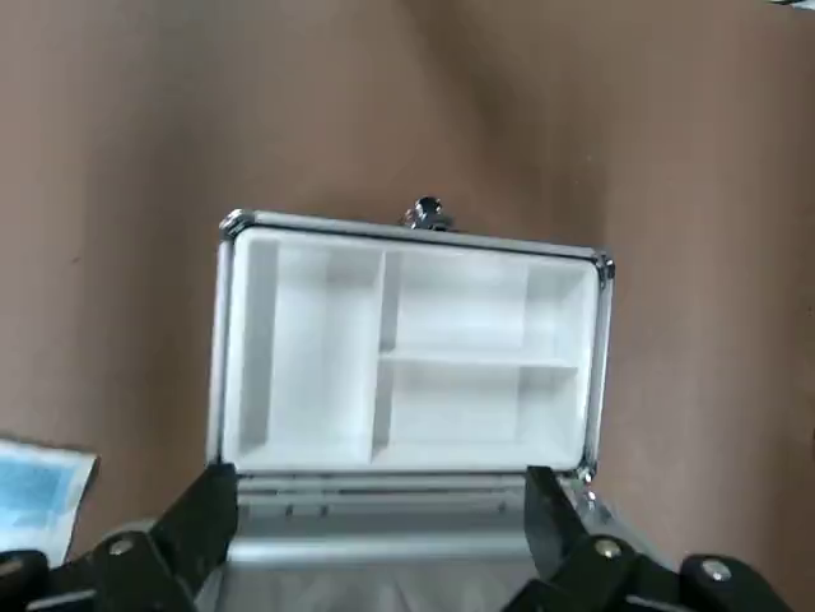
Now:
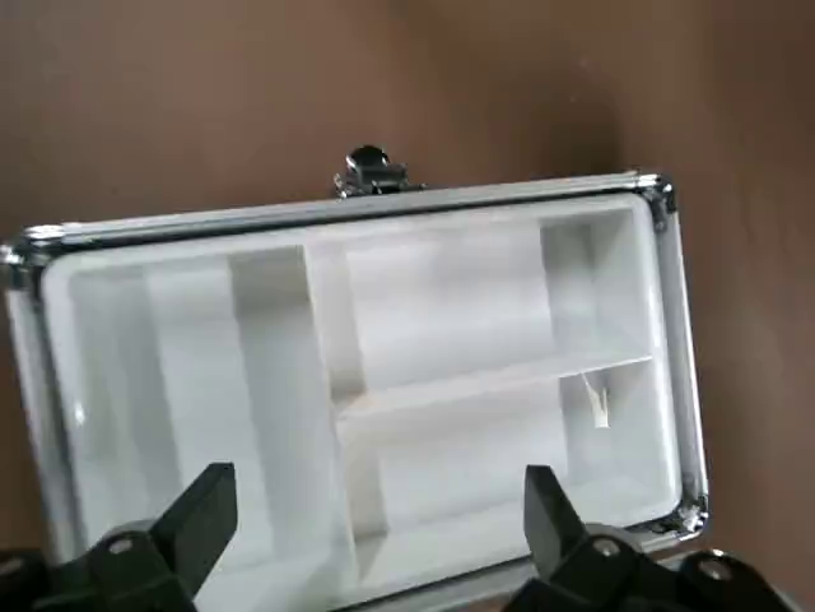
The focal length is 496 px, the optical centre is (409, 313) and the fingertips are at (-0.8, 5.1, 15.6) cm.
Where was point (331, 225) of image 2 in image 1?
[399, 242]
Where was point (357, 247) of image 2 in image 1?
[412, 259]
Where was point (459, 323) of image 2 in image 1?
[464, 318]
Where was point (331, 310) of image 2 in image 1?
[385, 292]
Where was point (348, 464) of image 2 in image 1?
[378, 393]
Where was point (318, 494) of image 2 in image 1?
[353, 406]
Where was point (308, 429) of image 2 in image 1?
[355, 363]
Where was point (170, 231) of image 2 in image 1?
[308, 226]
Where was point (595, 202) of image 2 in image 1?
[565, 261]
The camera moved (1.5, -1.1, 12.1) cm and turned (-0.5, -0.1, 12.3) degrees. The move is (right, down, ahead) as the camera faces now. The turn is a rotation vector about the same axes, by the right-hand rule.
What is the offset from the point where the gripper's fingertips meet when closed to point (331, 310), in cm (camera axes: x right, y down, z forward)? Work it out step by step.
Same point in image 1: (385, 292)
Lens distortion: small
Corrected for the turn = (385, 292) rotated by (0.5, 0.1, -12.3) degrees = (381, 293)
Disparity in x = 381 - 331 = 50 px
Pixels from centre = 381 - 409 = -28 px
Depth = (focal length × move right - pixels from centre × move ahead) / disparity = (496 × 1.5 - (-28) × 12.1) / 50 = (744 - (-338.8)) / 50 = 1082.8 / 50 = 21.7 cm
Right of the camera = (x - centre x) × depth / focal length = (331 - 409) × 21.7 / 496 = -3.4 cm
Down from the camera = (y - centre y) × depth / focal length = (310 - 313) × 21.7 / 496 = -0.1 cm
From the fingertips = (right, down, depth) - fingertips = (-3.4, -0.1, 21.7) - (-0.8, 5.1, 15.6) = (-2.6, -5.2, 6.1) cm
Between the fingers? no
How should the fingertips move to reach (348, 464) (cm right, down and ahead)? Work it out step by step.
Same point in image 1: (378, 393)
Lens distortion: small
Corrected for the turn = (378, 393) rotated by (0.5, 0.1, -12.3) degrees = (396, 393)
Disparity in y = 393 - 464 = -71 px
Pixels from centre = 393 - 313 = 80 px
Depth = (focal length × move down - pixels from centre × move ahead) / disparity = (496 × (-1.1) - 80 × 12.1) / (-71) = (-545.6 - 968) / (-71) = -1513.6 / (-71) = 21.3 cm
Right of the camera = (x - centre x) × depth / focal length = (348 - 409) × 21.3 / 496 = -2.6 cm
Down from the camera = (y - centre y) × depth / focal length = (464 - 313) × 21.3 / 496 = 6.5 cm
From the fingertips = (right, down, depth) - fingertips = (-2.6, 6.5, 21.3) - (-0.8, 5.1, 15.6) = (-1.8, 1.4, 5.7) cm
Between the fingers? no
